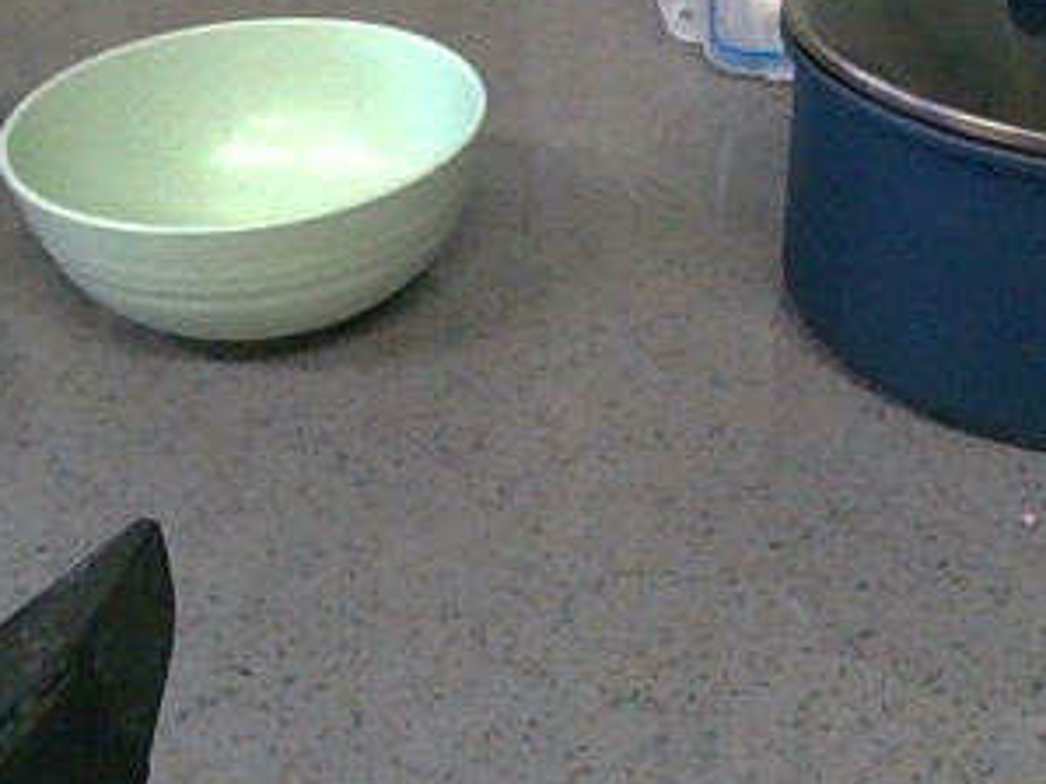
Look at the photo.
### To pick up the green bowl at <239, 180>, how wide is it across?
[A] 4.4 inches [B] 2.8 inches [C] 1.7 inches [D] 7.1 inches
A

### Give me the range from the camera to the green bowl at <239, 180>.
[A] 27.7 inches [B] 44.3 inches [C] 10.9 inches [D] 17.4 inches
D

